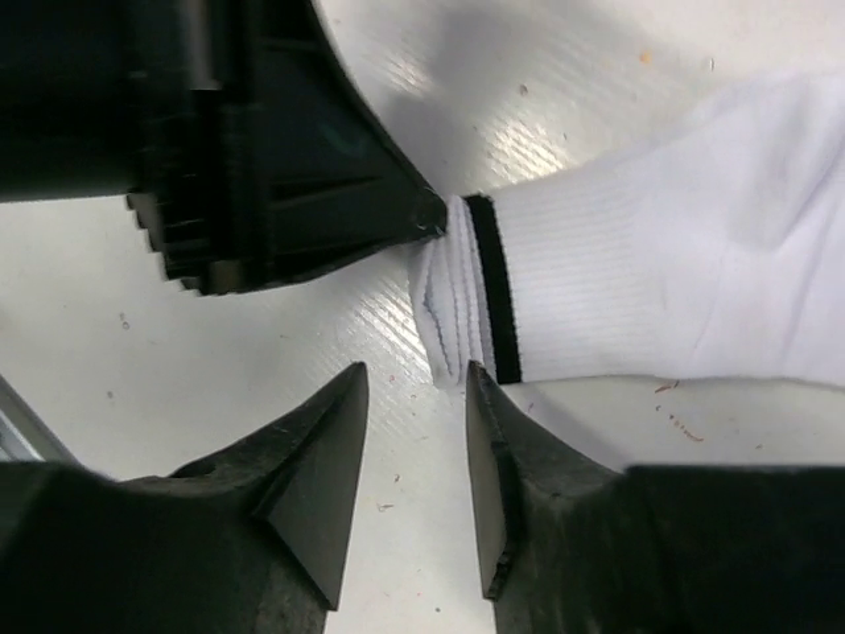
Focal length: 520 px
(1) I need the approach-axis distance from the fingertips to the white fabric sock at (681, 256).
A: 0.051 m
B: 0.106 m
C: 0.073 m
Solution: A
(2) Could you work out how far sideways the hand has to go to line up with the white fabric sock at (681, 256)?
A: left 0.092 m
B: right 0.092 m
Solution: B
